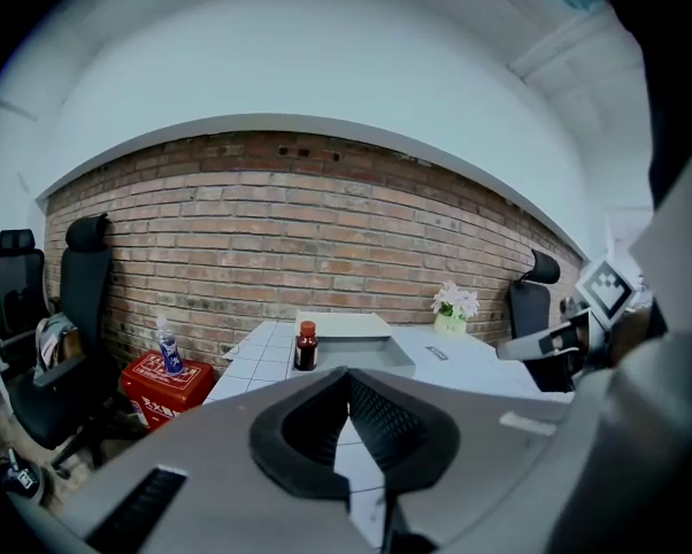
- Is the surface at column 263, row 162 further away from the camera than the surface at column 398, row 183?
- No
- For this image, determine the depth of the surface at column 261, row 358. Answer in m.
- 0.362m
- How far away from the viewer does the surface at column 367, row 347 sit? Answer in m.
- 0.431m
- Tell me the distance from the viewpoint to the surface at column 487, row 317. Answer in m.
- 0.791m
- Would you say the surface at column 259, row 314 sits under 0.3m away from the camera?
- No
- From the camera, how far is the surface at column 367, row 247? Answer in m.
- 0.632m
